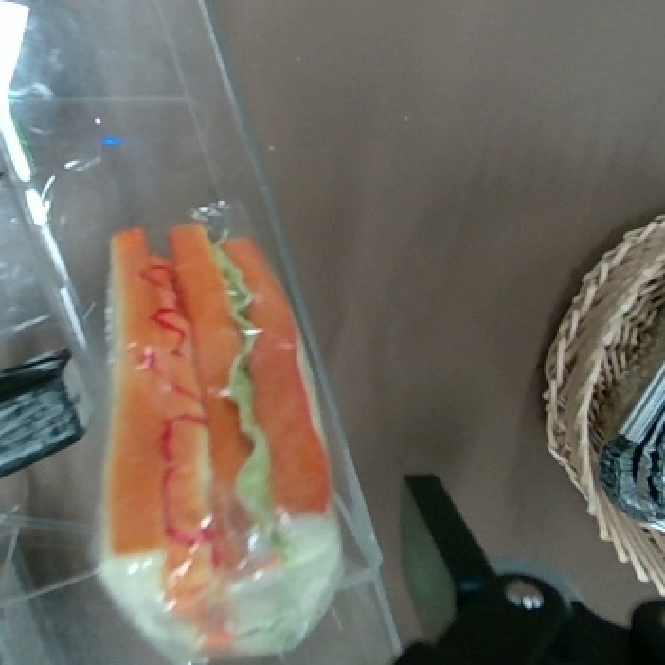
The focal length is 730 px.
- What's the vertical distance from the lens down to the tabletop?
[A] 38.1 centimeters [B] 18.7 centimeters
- A
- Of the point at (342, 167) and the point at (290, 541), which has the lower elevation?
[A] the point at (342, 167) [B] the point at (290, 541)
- A
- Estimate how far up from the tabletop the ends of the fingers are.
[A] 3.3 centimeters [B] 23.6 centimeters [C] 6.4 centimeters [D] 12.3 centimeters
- B
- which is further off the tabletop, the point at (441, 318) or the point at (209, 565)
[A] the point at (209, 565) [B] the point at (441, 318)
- A
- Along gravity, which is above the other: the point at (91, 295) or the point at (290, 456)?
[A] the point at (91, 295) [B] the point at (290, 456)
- B
